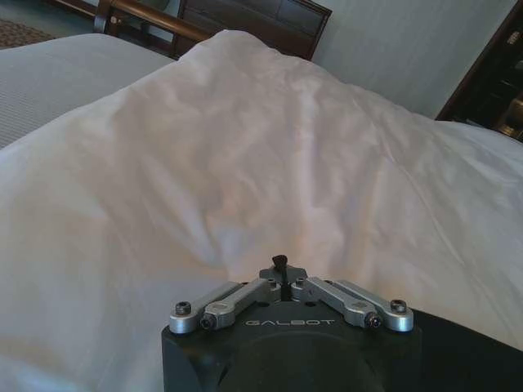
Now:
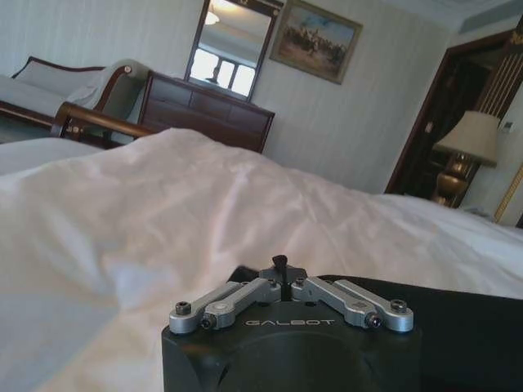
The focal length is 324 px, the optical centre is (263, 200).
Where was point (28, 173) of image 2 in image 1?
[111, 105]
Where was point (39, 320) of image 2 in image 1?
[171, 307]
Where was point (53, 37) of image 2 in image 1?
out of view
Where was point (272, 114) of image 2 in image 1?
[328, 12]
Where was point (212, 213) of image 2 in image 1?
[293, 151]
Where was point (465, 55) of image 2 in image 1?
out of view
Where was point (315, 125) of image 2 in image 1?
[375, 28]
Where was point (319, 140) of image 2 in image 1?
[376, 47]
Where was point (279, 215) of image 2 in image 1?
[358, 153]
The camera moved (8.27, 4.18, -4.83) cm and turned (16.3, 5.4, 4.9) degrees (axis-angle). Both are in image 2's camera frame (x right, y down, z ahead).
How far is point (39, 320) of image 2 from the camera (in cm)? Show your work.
Match in image 1: (171, 307)
Lens distortion: small
Corrected for the turn = (171, 307) rotated by (-16.3, -5.4, -4.9) degrees = (135, 441)
Parallax in y = 441 - 320 = 121 px
Pixels from centre = 441 - 200 = 241 px
Depth = (focal length * move down - pixels from centre * move ahead) / parallax = (324 * 4.18 - 241 * (-4.83)) / 121 = (1354.32 - (-1164.03)) / 121 = 2518.35 / 121 = 20.8 cm
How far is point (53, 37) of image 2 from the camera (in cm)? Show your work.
Match in image 1: out of view, so can't triangulate
Estimated depth: about 307.1 cm
